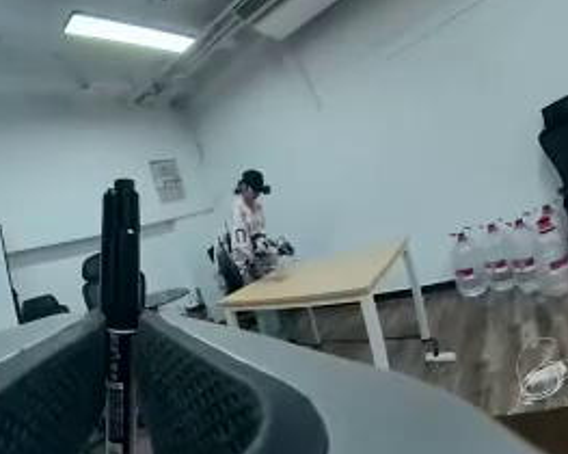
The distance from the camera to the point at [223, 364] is 9.0 cm.
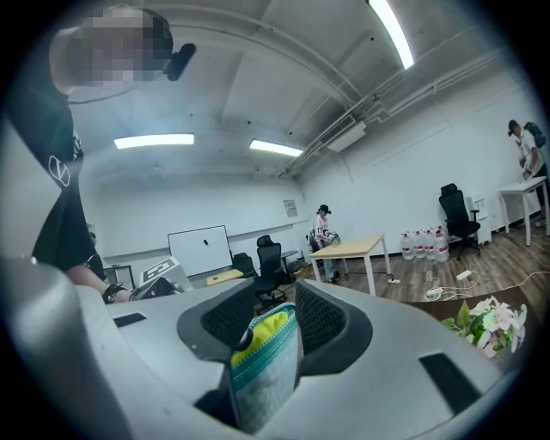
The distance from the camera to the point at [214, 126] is 212.4 cm.
